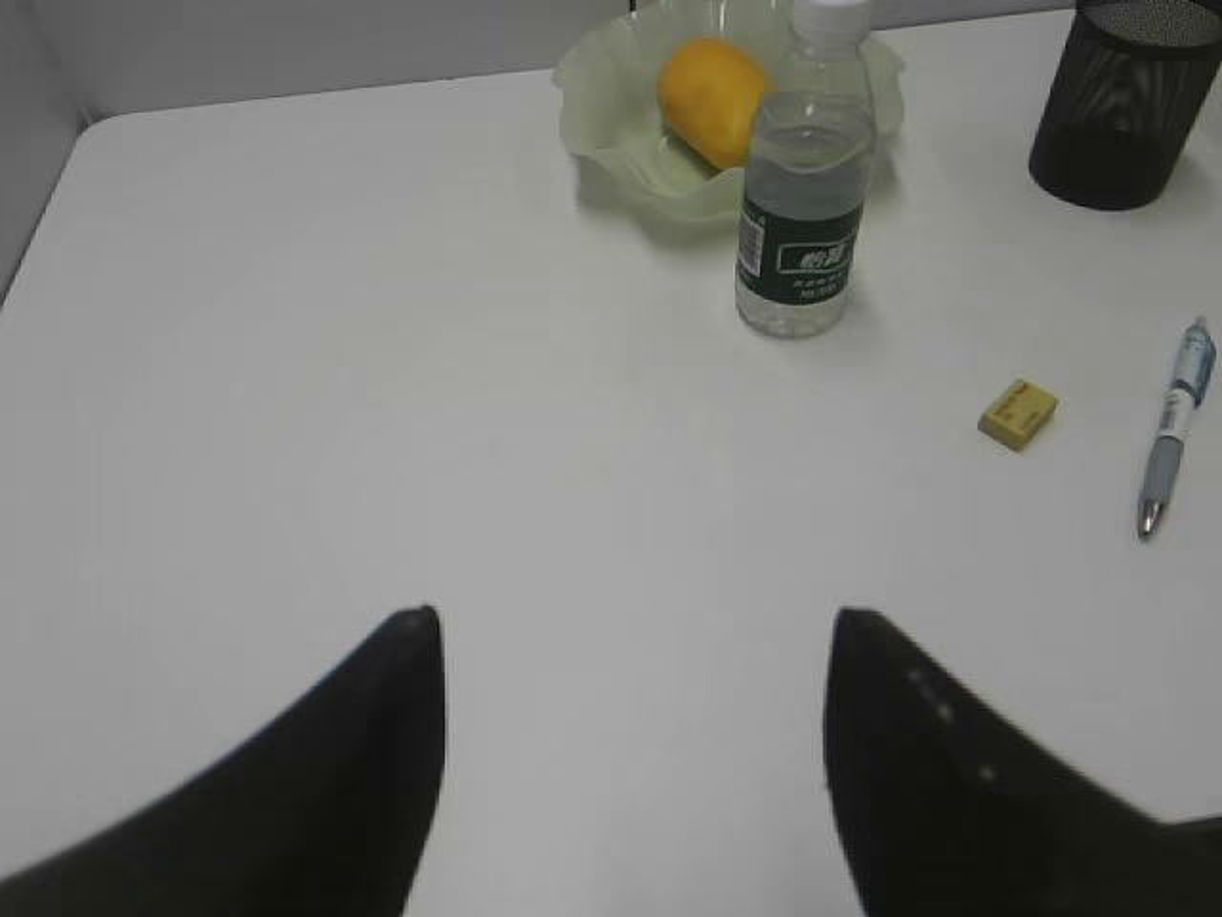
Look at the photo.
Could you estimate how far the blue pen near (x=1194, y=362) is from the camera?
About 18.1 in.

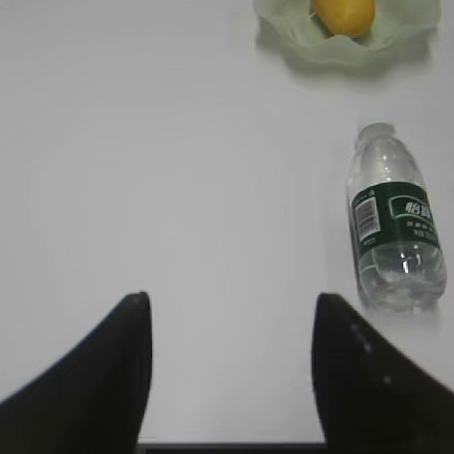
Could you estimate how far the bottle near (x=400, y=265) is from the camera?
About 13.7 in.

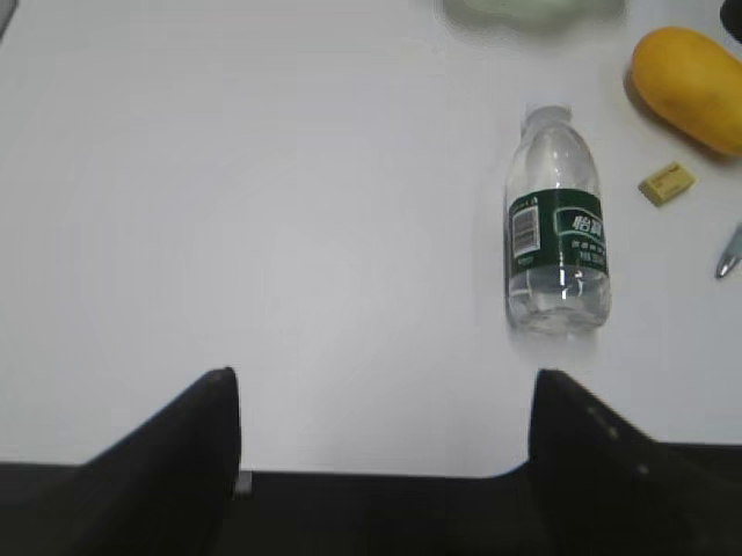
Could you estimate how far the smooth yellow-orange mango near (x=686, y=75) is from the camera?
About 16.5 in.

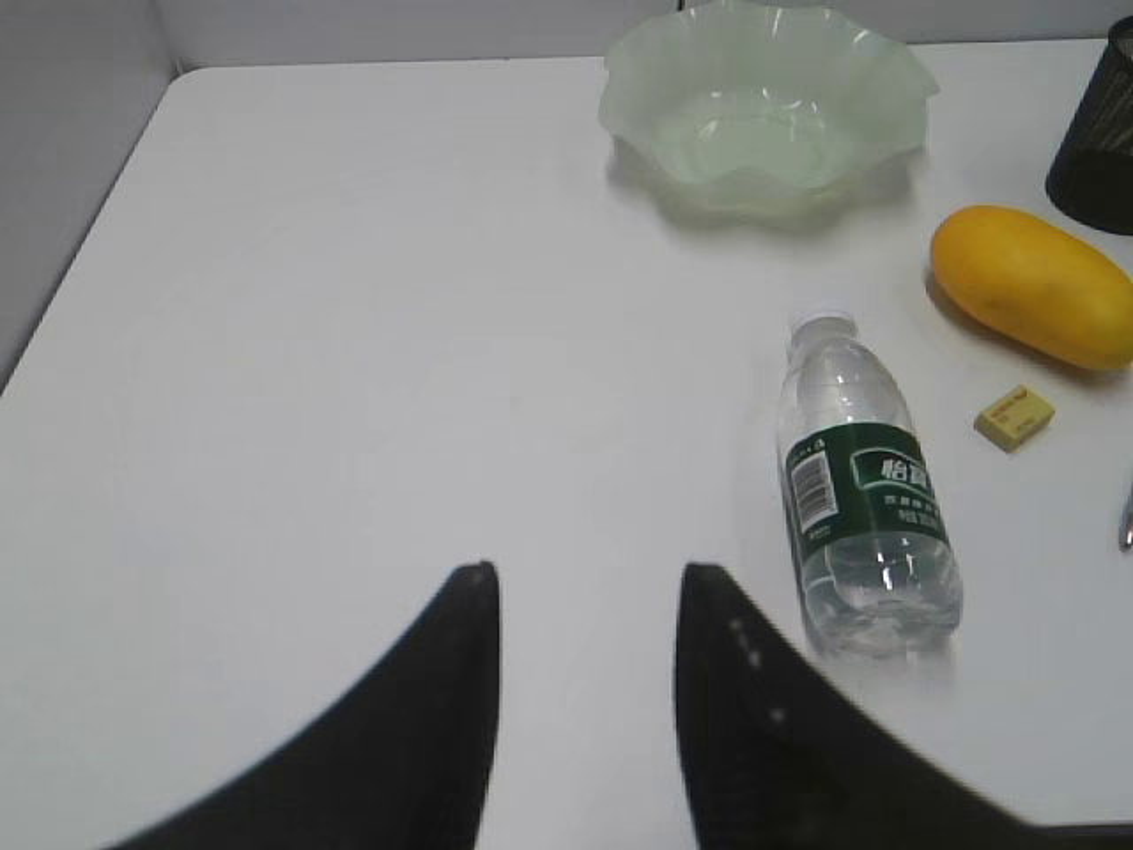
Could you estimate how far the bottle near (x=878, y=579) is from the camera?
About 13.3 in.

